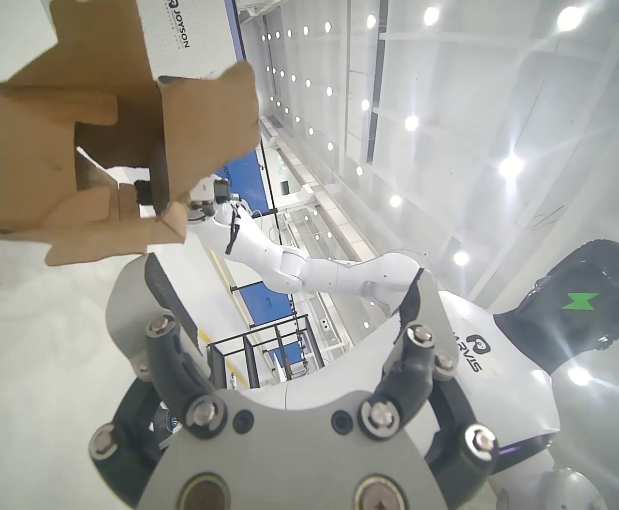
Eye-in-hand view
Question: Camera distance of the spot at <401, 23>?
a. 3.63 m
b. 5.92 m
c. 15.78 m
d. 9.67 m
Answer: a. 3.63 m

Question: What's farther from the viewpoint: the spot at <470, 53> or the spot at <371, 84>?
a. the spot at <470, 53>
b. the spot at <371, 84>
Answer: b. the spot at <371, 84>

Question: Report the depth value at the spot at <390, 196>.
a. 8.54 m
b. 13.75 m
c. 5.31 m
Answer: c. 5.31 m

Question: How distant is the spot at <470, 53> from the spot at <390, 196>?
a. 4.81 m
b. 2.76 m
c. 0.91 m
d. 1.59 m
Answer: b. 2.76 m

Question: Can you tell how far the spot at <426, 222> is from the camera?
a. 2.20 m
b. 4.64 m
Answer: b. 4.64 m

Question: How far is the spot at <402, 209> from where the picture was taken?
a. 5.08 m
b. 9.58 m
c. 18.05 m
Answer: a. 5.08 m

